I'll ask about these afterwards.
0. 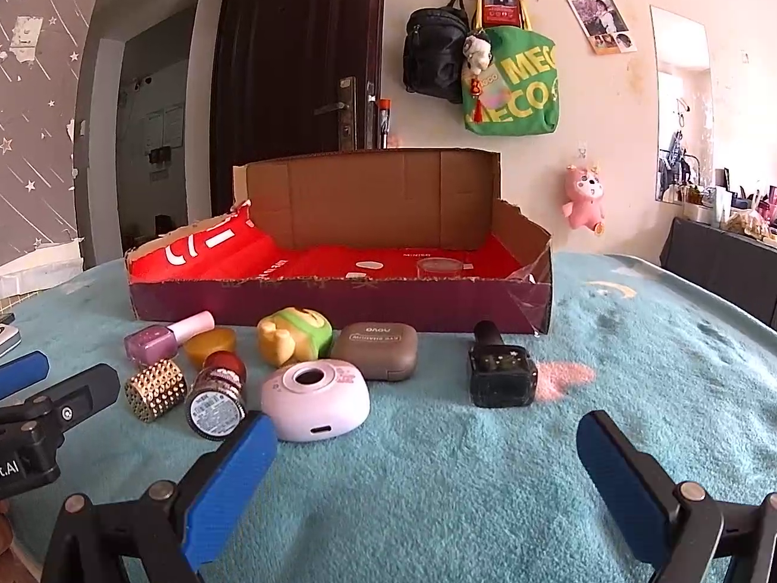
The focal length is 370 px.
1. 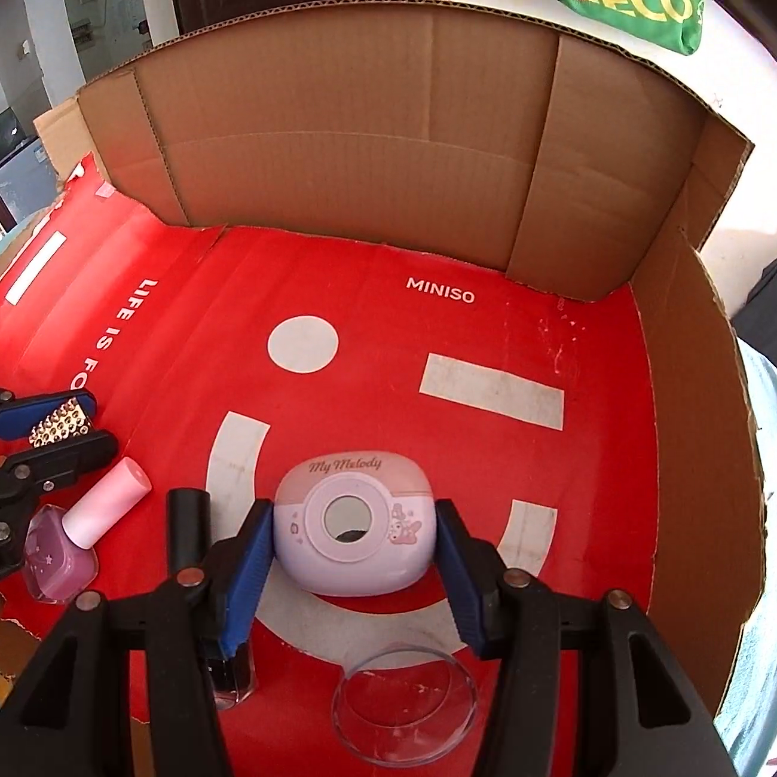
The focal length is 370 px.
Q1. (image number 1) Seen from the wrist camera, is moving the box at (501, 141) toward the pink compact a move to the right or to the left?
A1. Left.

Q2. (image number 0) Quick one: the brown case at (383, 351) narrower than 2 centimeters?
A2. No.

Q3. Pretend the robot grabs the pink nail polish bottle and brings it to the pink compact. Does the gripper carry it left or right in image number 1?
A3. Right.

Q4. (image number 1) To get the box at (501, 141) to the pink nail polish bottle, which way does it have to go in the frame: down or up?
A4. Down.

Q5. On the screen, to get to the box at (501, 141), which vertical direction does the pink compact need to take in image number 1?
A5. Up.

